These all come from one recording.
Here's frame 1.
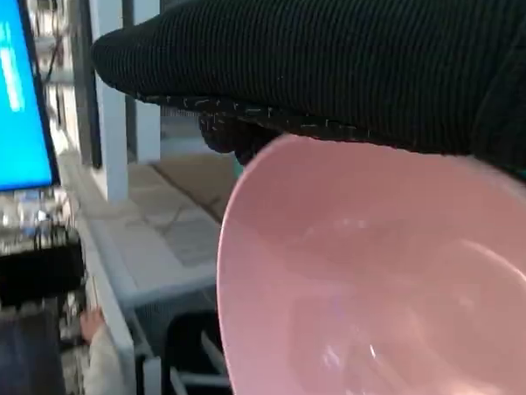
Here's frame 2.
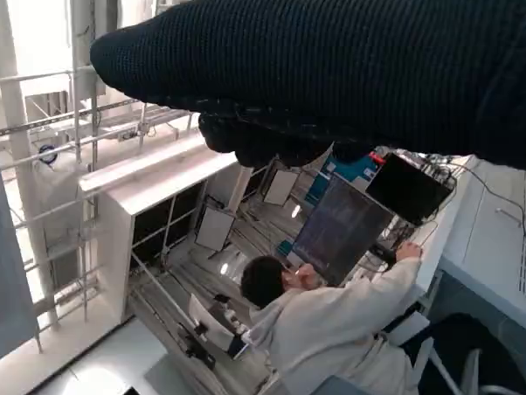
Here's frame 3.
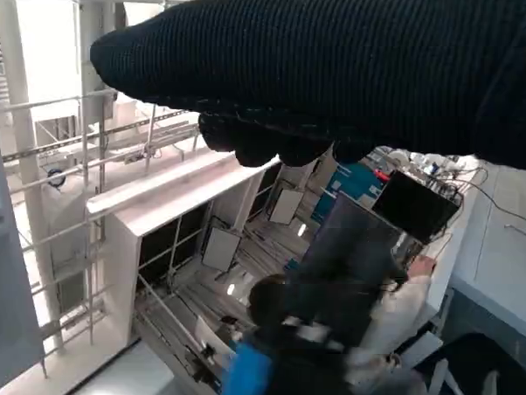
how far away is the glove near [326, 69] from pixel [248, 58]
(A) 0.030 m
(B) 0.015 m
(B) 0.015 m
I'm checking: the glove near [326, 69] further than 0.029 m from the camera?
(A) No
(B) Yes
(B) Yes
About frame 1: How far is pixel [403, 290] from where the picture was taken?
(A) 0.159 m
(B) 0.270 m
(A) 0.159 m
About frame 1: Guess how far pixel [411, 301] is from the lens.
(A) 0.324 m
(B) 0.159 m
(B) 0.159 m
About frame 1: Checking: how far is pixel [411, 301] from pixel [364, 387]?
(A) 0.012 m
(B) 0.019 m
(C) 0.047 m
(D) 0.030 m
(C) 0.047 m
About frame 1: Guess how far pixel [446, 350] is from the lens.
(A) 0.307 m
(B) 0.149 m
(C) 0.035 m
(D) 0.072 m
(B) 0.149 m
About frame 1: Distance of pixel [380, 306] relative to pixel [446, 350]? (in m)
0.031 m.
